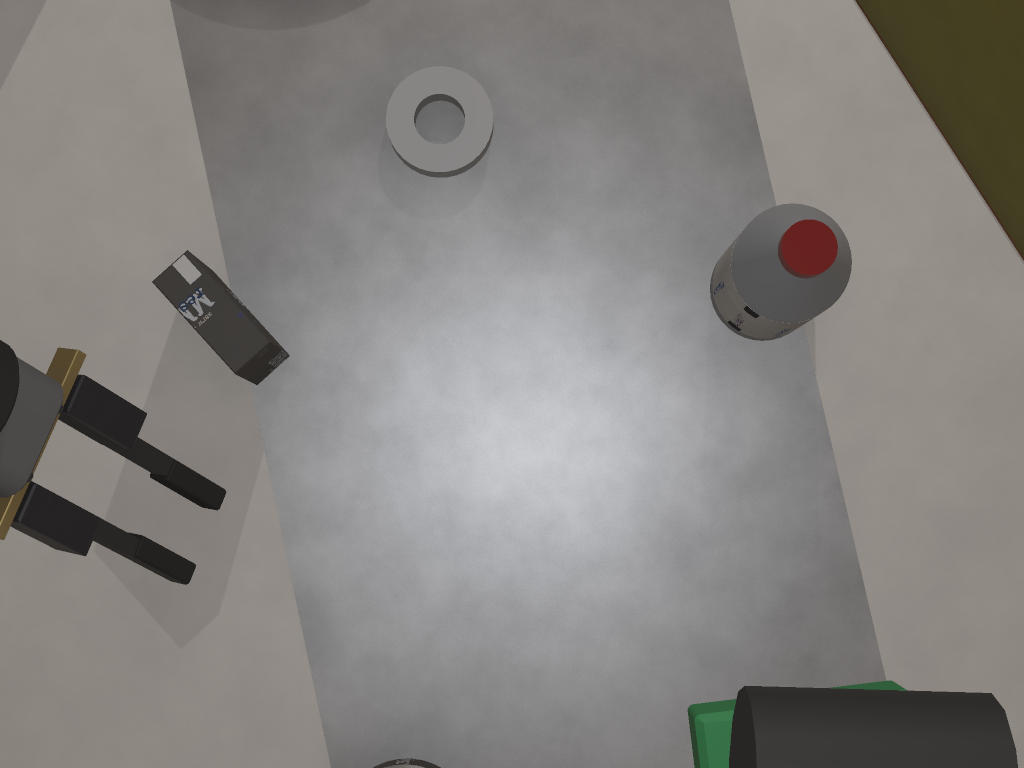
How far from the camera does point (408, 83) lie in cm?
113.3

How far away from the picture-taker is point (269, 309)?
1.142 meters

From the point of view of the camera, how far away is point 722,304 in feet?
3.621

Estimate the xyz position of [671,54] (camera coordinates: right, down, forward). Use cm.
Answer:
(10.1, -21.0, 115.4)

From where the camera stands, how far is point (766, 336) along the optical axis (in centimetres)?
111.3

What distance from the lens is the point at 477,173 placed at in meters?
1.148

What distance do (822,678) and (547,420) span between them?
23.4 cm

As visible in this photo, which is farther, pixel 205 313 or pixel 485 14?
pixel 485 14

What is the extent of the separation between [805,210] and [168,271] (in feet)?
1.200

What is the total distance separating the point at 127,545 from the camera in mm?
878

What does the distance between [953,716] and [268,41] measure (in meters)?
0.645

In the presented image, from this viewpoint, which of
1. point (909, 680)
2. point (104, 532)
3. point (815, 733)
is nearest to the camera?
point (815, 733)

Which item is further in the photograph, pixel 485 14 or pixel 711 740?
pixel 485 14

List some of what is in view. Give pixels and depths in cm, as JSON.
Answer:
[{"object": "box", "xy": [220, 318], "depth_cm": 104.8}]

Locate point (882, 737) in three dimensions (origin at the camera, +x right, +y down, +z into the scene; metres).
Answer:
(0.146, 0.139, 0.715)

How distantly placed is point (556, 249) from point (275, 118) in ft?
0.646

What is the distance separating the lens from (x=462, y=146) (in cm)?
113.0

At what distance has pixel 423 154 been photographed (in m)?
1.130
